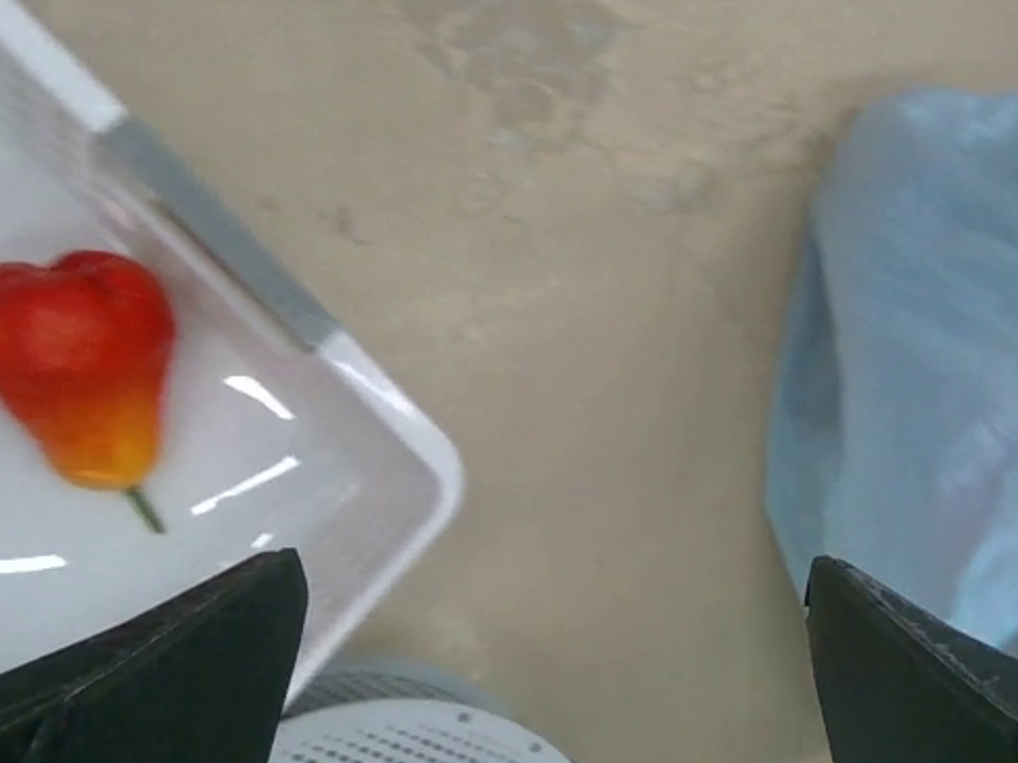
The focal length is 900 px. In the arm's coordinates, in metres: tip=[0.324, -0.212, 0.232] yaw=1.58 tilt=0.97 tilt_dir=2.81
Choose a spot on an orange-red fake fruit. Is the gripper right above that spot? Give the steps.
Orange-red fake fruit: at (78, 356)
Going straight down, the gripper lands at: (318, 514)
Gap right in the image ≈ -0.079 m
Gap up in the image ≈ 0.050 m
Image right, in the arm's axes = (cos(yaw), sin(yaw)) = (cos(1.58), sin(1.58)) = (-0.009, 1.000)
Image up, in the arm's axes = (-sin(yaw), cos(yaw)) = (-1.000, -0.009)
Move = gap right · image right + gap up · image up = -0.079 · (-0.009, 1.000) + 0.050 · (-1.000, -0.009) = (-0.049, -0.079) m
Goal = tip + move = (0.324, -0.212) + (-0.049, -0.079) = (0.275, -0.291) m
Distance to move = √((-0.049)² + (-0.079)²) = 0.093 m
Lined up (within 0.02 m)? 0.093 ≥ 0.02, so no
